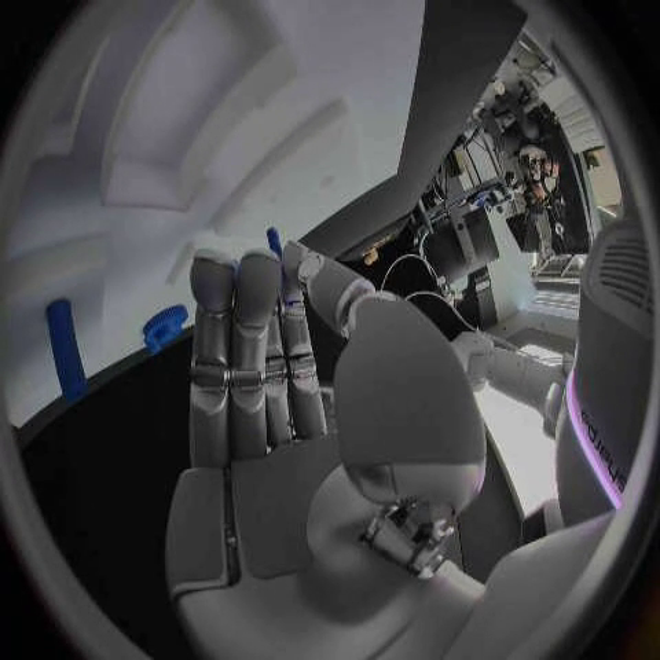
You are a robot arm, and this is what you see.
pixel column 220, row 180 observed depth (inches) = 3.2
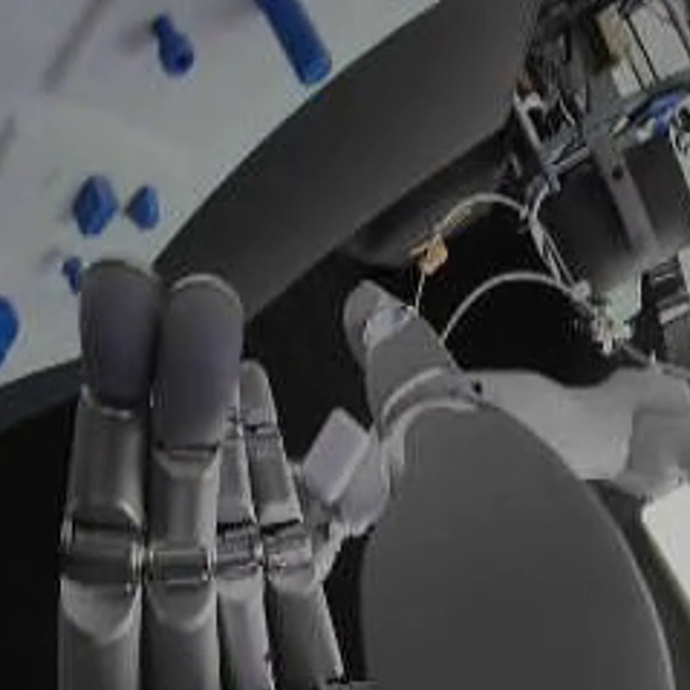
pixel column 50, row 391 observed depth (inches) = 14.1
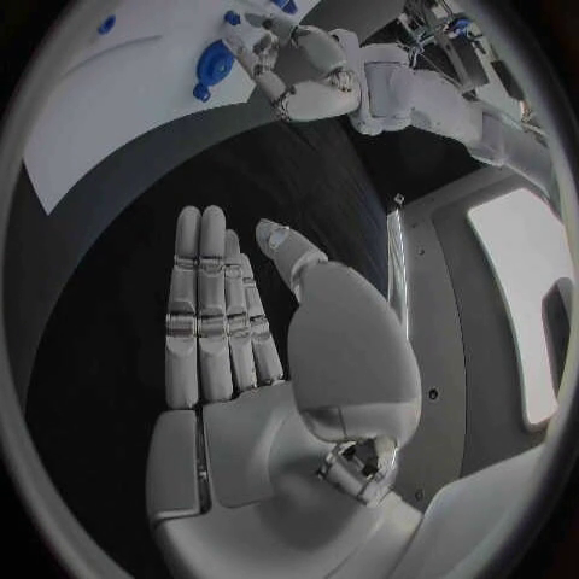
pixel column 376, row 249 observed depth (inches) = 74.4
